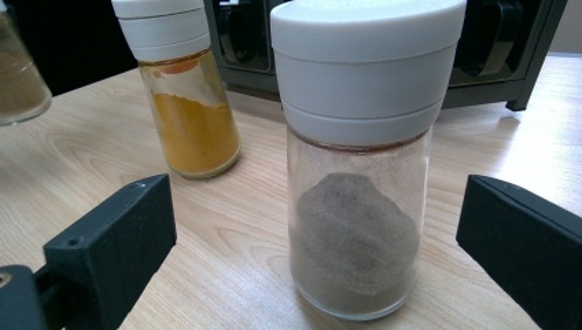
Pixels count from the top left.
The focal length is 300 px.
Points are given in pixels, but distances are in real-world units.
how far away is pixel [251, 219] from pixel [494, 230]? Approximately 17.6 centimetres.
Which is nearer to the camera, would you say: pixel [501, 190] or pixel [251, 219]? Going with pixel [501, 190].
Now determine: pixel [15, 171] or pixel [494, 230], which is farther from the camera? The farther one is pixel [15, 171].
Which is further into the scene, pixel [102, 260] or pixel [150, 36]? Pixel [150, 36], it's more distant.
